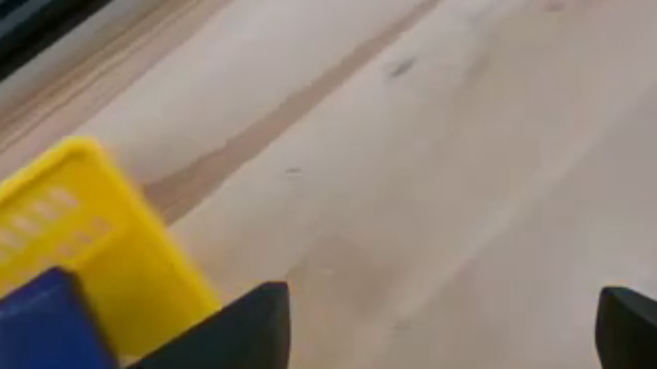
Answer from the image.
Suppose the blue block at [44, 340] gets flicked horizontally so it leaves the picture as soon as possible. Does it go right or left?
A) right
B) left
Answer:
B) left
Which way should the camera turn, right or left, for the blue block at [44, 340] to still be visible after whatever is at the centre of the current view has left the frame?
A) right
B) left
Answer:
B) left
